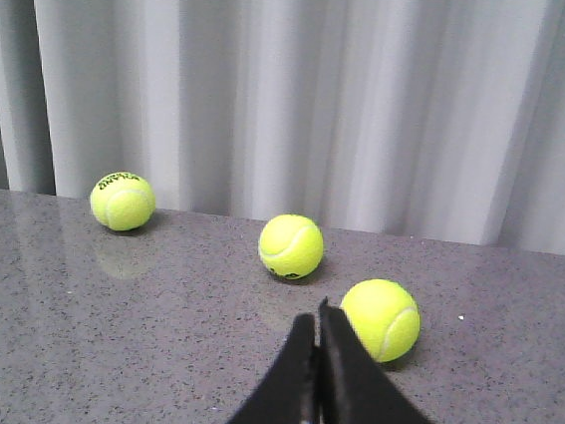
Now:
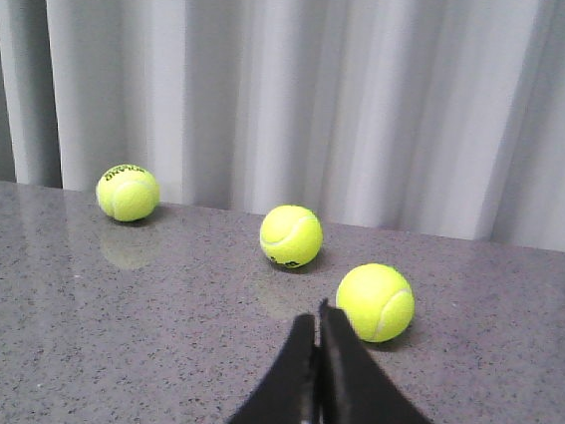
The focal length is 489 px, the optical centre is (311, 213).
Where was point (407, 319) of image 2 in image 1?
[412, 338]
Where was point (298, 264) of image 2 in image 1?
[299, 276]
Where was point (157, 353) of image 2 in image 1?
[152, 378]
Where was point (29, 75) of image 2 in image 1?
[19, 79]
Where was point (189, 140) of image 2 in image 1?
[186, 145]
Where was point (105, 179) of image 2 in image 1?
[98, 188]
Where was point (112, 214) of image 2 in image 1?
[106, 224]
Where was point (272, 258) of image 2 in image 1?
[272, 270]
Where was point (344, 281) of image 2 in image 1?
[347, 297]
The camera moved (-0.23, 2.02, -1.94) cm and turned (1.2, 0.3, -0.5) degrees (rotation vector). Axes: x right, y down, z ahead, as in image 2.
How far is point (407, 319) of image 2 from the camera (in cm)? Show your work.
In image 1: (412, 338)
Lens distortion: small
Without the rotation = (412, 338) rotated by (-1.2, -0.3, 0.5) degrees = (409, 350)
Disparity in y = 350 − 319 = 31 px
Pixels from centre = 350 − 213 = 137 px
Depth = (focal length × move down − pixels from centre × move ahead) ÷ disparity = (489 × 2.02 − 137 × (-1.94)) ÷ 31 = (987.78 − (-265.78)) ÷ 31 = 1253.56 ÷ 31 = 40.4 cm
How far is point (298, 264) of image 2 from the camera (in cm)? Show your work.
In image 1: (299, 276)
Lens distortion: small
Without the rotation = (299, 276) rotated by (-1.2, -0.3, 0.5) degrees = (296, 286)
Disparity in y = 286 − 264 = 22 px
Pixels from centre = 286 − 213 = 73 px
Depth = (focal length × move down − pixels from centre × move ahead) ÷ disparity = (489 × 2.02 − 73 × (-1.94)) ÷ 22 = (987.78 − (-141.62)) ÷ 22 = 1129.4 ÷ 22 = 51.3 cm
